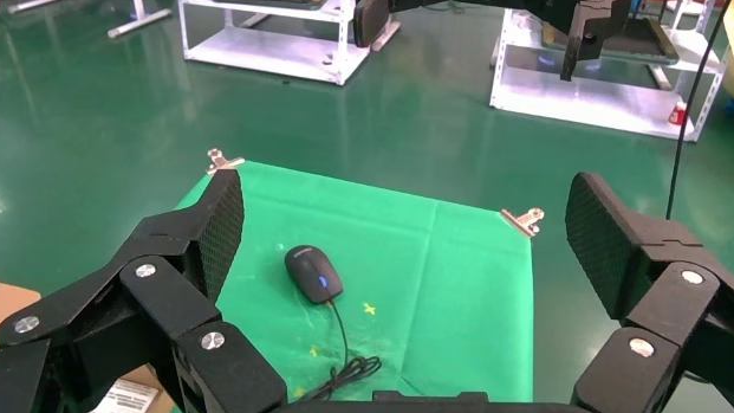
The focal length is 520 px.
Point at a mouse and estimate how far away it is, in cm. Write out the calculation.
Pixel: (307, 264)
Opposite edges: (296, 247), (330, 299)
Size in the image = √((330 − 296)² + (299 − 247)²) = 62 px
Actual size ≈ 9.2 cm
Depth = focal length × actual size ÷ size in the image = 520 × 9.2 ÷ 62 = 77.2 cm
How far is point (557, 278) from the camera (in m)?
1.753
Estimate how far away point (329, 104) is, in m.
2.858
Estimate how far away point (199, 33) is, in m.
3.577
